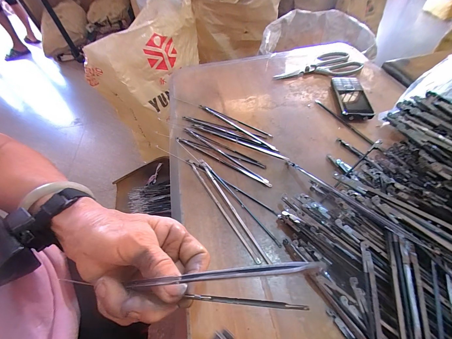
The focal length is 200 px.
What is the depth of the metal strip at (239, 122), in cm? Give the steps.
Edge pixels: (200, 105), (272, 137)
Actual span ≈ 15.0 cm
Span in the image = √((272 − 200)² + (137 − 105)²) = 79 px
Distance from the camera = focal length × actual span / span in the image = 200 × 15.0 / 79 = 38.0 cm
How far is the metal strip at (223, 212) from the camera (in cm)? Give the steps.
Edge pixels: (188, 160), (259, 264)
Actual span ≈ 17.6 cm
Span in the image = √((259 − 188)² + (264 − 160)²) = 126 px
Distance from the camera = focal length × actual span / span in the image = 200 × 17.6 / 126 = 27.9 cm
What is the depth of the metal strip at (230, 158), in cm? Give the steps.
Edge pixels: (184, 128), (271, 186)
Actual span ≈ 17.3 cm
Span in the image = √((271 − 184)² + (186 − 128)²) = 105 px
Distance from the camera = focal length × actual span / span in the image = 200 × 17.3 / 105 = 33.0 cm
